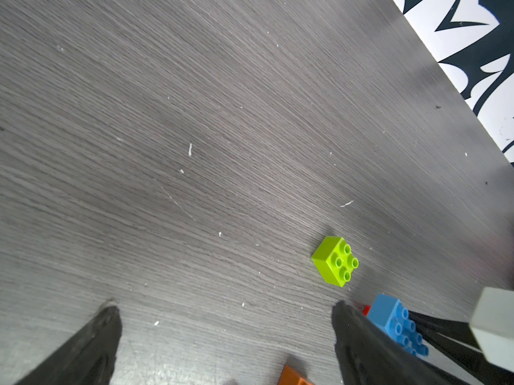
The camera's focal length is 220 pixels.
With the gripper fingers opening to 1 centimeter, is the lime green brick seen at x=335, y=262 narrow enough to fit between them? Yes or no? no
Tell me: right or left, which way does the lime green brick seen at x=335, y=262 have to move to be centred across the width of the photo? left
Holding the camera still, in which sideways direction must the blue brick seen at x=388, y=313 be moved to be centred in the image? left
